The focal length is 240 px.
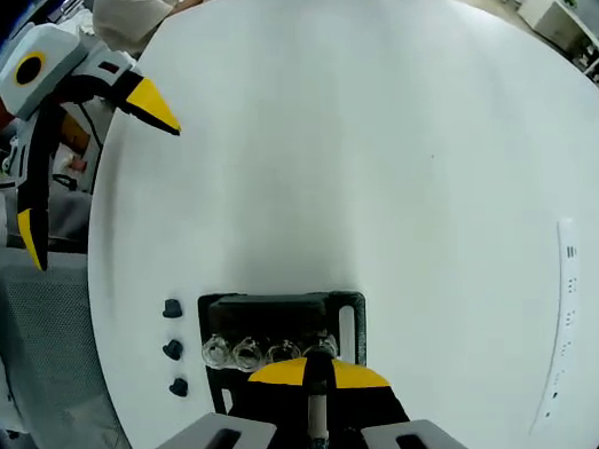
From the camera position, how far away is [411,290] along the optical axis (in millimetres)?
176

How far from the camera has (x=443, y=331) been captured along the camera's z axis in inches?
6.54

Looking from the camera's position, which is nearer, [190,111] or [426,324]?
[426,324]

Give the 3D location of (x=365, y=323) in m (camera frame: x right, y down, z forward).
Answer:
(0.052, 0.077, 0.174)

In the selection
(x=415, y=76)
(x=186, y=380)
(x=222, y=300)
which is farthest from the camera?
(x=415, y=76)

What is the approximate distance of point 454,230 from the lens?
18.0 centimetres

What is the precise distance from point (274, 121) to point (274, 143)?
0.025 metres

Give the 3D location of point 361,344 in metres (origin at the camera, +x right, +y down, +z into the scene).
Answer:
(0.048, 0.093, 0.169)

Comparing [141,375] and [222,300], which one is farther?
[141,375]

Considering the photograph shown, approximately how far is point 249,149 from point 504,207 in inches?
9.99

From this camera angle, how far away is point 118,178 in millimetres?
230

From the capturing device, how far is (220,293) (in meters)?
0.193

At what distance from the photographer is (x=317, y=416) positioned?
141mm

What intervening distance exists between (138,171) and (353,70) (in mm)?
258

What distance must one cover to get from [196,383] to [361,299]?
0.175 m

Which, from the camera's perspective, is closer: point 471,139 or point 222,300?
point 222,300

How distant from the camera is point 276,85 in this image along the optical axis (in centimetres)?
22.4

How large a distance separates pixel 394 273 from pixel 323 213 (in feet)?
0.245

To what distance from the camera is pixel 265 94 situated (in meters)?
0.223

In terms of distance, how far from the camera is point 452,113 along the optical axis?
19.9cm

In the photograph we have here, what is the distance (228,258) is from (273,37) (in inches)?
10.71

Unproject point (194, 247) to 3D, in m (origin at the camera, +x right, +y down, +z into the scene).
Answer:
(-0.094, 0.020, 0.203)

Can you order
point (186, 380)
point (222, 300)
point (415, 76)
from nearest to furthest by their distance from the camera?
point (222, 300), point (186, 380), point (415, 76)
